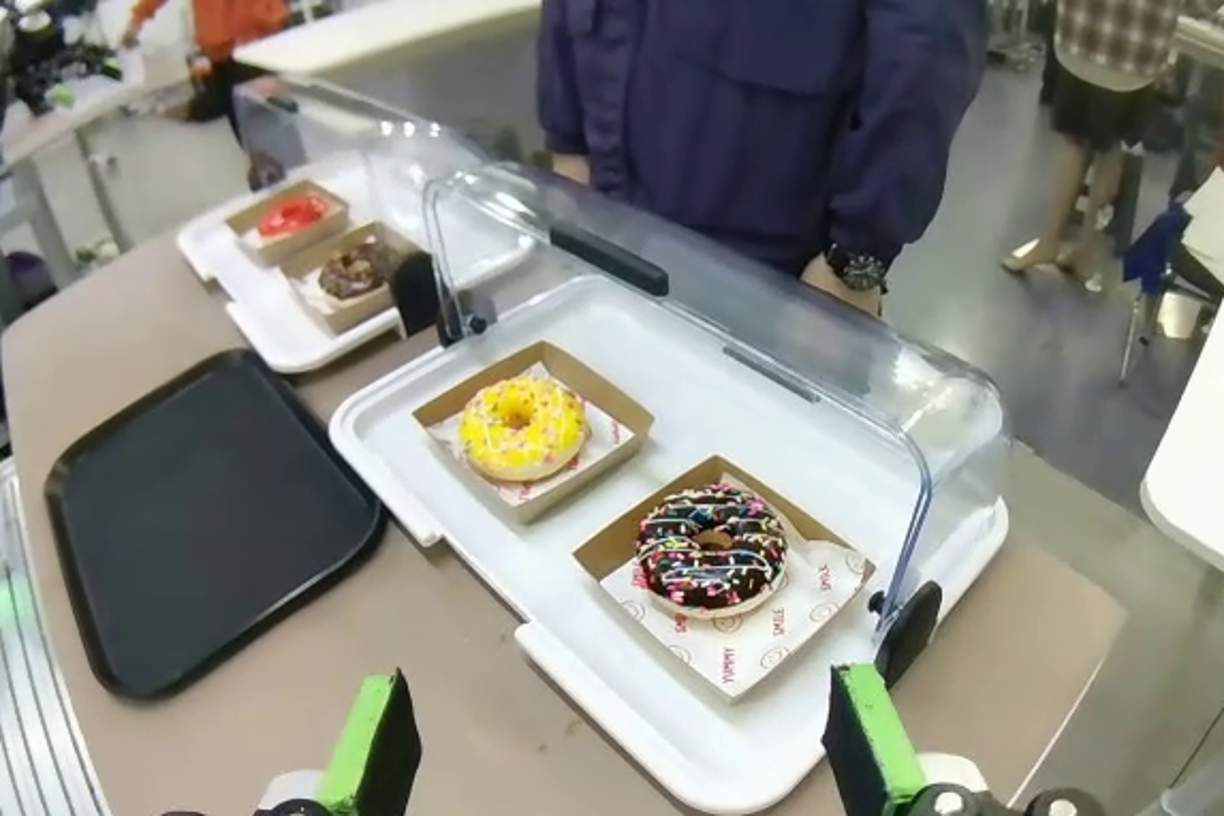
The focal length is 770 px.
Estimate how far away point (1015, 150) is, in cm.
328.2
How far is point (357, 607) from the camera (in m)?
0.486
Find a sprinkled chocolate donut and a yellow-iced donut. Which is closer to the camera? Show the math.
Sprinkled chocolate donut: at (714, 545), depth ≈ 47.9 cm
Yellow-iced donut: at (524, 426), depth ≈ 57.8 cm
Depths: 47.9 < 57.8
Closer: sprinkled chocolate donut
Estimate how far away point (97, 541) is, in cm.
52.4
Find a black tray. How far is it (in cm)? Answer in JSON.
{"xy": [206, 511], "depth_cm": 54.8}
